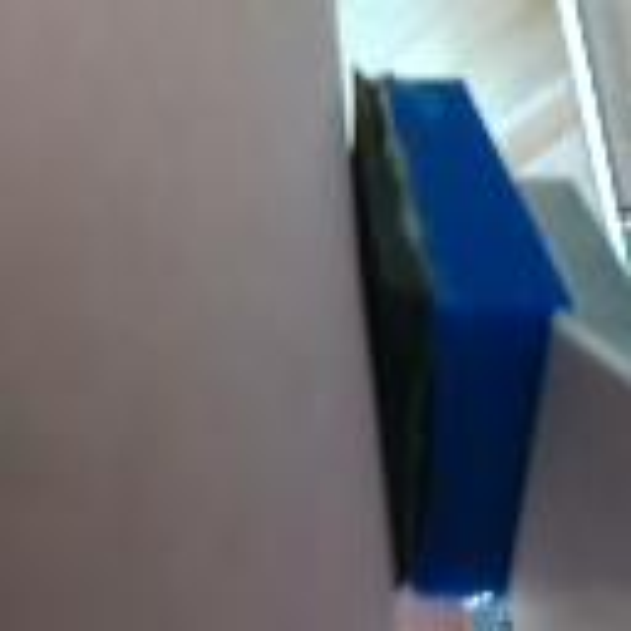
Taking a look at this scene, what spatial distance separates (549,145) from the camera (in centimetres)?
64.8

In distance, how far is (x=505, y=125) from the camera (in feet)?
2.114

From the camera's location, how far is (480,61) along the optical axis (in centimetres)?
62.6

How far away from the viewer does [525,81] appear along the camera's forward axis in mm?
628

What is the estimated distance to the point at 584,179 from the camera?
656mm

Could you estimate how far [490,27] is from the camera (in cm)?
61.7

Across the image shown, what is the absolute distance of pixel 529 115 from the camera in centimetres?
63.8

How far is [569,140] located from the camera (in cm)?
64.5
